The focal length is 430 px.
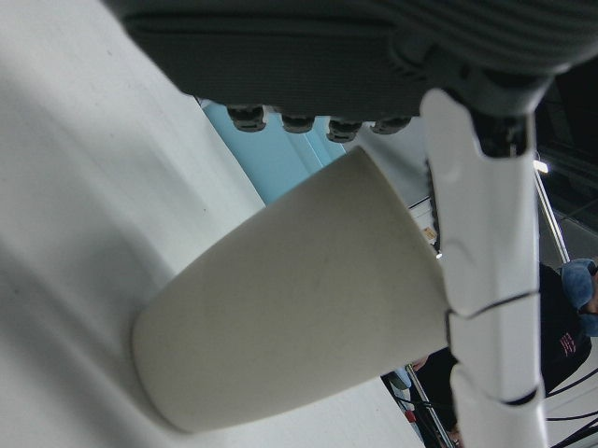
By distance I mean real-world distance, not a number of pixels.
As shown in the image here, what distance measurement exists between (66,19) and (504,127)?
0.284 meters

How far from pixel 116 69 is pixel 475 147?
0.292 metres

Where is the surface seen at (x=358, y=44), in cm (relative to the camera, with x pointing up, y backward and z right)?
(3.1, -7.4, 1.0)

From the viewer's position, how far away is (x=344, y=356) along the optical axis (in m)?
0.118

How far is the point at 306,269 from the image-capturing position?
0.117m

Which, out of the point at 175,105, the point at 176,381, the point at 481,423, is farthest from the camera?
the point at 175,105

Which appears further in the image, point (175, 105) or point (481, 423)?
point (175, 105)

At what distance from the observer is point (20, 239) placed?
0.135m

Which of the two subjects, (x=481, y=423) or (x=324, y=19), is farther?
(x=481, y=423)

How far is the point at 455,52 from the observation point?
63mm

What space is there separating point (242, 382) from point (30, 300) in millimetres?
67

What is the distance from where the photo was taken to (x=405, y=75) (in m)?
0.079

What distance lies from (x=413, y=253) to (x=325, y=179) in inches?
1.32

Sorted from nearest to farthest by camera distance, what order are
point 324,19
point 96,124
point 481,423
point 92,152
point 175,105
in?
point 324,19 → point 481,423 → point 92,152 → point 96,124 → point 175,105

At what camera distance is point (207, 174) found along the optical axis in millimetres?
371

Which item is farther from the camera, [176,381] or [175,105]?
[175,105]

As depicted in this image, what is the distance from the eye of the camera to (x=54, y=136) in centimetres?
18.3

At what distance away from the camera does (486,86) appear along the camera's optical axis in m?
0.067

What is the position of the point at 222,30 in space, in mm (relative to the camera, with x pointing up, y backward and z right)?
(33, -73, -13)

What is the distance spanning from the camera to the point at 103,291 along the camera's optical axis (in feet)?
0.523

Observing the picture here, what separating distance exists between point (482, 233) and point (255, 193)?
455 millimetres

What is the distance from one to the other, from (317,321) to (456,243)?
0.048 m

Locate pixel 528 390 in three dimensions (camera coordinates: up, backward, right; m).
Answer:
(-0.034, -0.088, 0.047)
